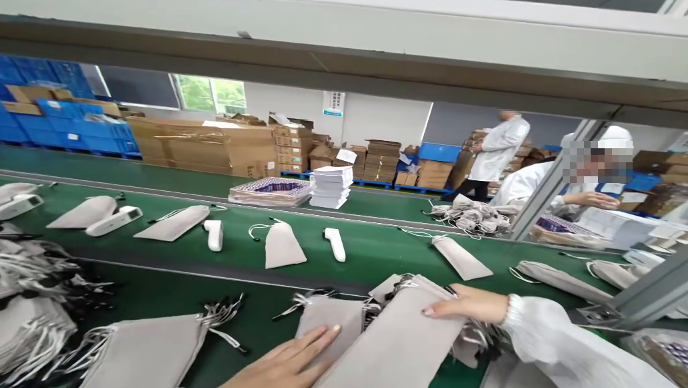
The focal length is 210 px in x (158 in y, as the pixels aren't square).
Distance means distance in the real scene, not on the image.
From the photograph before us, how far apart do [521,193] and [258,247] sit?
1.096 m

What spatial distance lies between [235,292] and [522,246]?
2.637 ft

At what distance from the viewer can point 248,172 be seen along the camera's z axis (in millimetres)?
1289

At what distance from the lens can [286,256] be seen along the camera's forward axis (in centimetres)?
45.5

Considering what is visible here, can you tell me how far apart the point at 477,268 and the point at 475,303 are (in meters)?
0.275

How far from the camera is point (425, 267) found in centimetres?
44.8

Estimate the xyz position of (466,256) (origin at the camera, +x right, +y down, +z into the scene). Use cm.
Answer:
(29.8, 20.1, 45.6)

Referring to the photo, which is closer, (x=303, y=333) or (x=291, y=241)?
(x=303, y=333)

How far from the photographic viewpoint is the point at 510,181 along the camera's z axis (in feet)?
3.104

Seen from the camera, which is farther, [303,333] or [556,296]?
[556,296]

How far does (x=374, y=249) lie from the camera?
507 mm

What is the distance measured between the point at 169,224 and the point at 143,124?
958mm

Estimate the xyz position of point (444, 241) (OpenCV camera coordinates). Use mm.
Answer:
(269, 169, 511)

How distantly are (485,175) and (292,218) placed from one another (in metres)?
2.383

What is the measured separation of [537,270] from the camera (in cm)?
40.6

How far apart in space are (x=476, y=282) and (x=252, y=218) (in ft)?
2.151

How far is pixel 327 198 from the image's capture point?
0.752 meters

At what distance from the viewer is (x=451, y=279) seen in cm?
41.3

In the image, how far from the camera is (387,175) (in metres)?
3.403

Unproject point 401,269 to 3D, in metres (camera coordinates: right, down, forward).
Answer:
(0.130, 0.230, 0.439)
